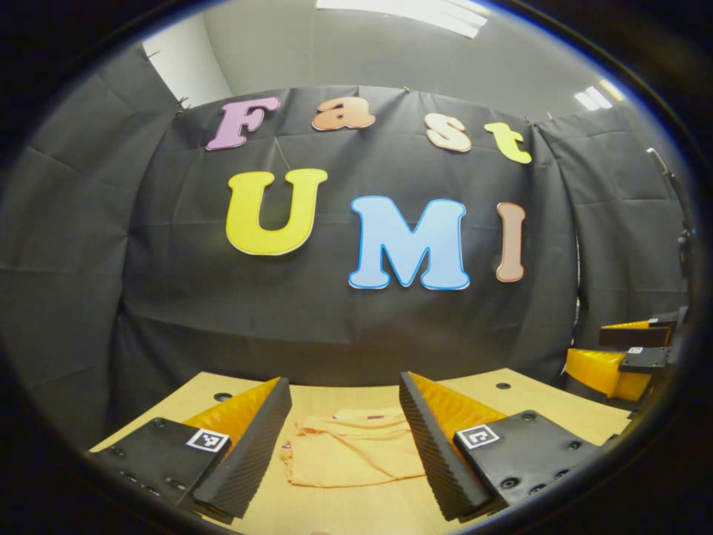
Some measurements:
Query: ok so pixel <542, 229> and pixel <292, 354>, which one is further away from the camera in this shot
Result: pixel <542, 229>
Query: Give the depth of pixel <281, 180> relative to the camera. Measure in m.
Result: 0.781
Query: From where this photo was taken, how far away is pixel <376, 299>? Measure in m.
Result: 0.738
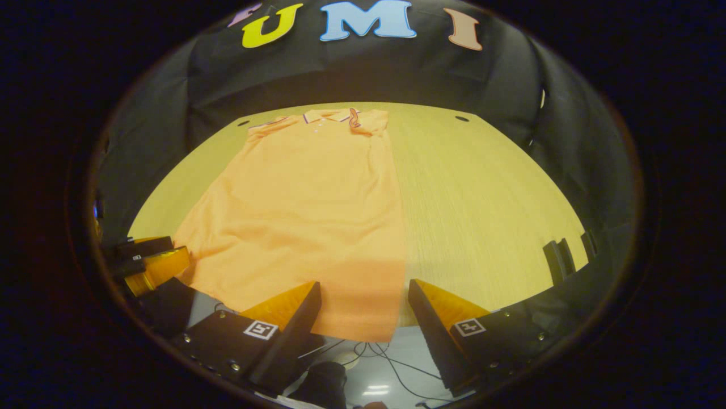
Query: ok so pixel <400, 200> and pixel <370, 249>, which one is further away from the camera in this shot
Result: pixel <400, 200>
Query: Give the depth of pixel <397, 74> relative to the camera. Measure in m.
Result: 0.480
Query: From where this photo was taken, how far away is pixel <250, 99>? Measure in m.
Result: 0.534
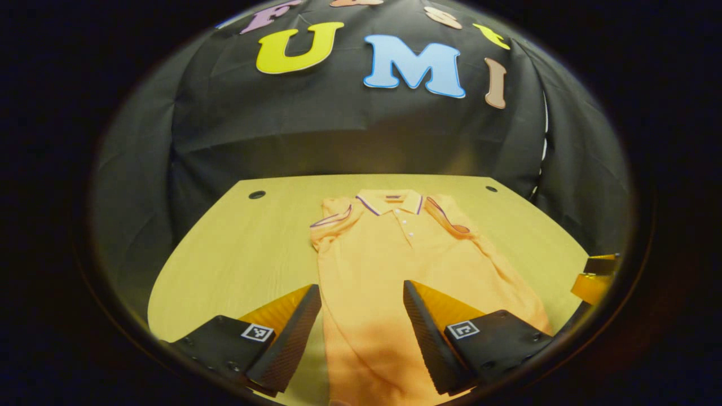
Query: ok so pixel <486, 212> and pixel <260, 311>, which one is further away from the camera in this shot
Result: pixel <486, 212>
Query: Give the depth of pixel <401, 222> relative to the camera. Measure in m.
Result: 0.399
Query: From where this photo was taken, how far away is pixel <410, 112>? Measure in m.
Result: 0.551
